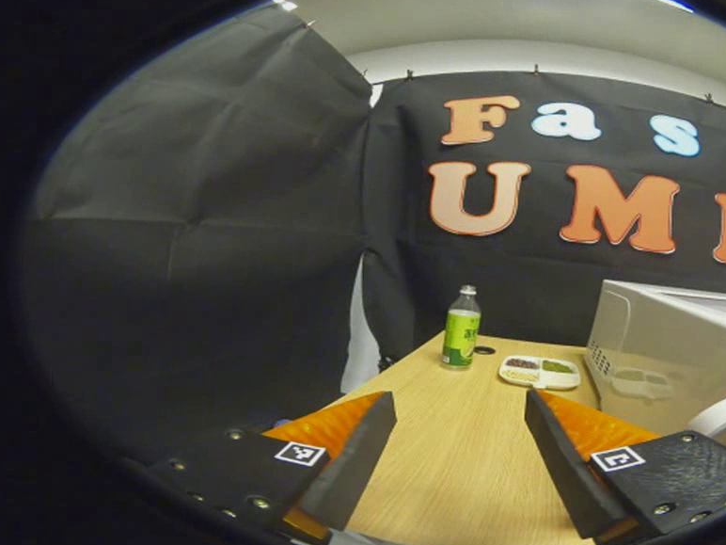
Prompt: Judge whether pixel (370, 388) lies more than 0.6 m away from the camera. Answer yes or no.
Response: no

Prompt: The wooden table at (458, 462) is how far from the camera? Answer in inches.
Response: 10.3 in

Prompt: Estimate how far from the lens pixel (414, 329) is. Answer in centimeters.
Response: 114.7 cm

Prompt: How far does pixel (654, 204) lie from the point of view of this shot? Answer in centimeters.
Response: 54.2 cm

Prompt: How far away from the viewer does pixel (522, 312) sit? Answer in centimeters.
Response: 83.0 cm

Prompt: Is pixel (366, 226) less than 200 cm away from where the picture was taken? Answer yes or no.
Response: yes

